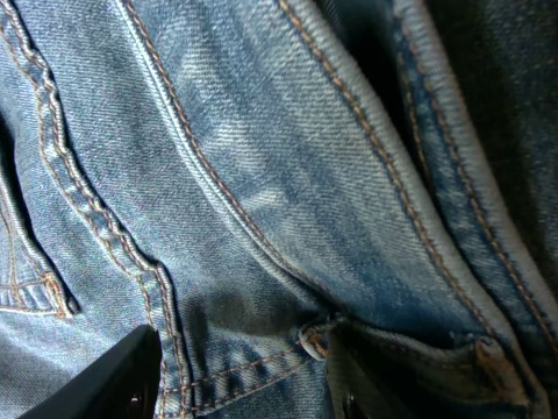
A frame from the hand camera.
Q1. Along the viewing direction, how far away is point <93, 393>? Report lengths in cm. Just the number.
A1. 5.8

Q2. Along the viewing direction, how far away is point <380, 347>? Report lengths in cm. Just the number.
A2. 8.0

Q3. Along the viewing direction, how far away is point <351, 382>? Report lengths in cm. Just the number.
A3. 7.9

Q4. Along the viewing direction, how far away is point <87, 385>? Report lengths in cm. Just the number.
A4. 6.0

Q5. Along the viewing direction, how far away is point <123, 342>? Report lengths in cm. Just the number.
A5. 7.7

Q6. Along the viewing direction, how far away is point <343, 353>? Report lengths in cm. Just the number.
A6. 8.3

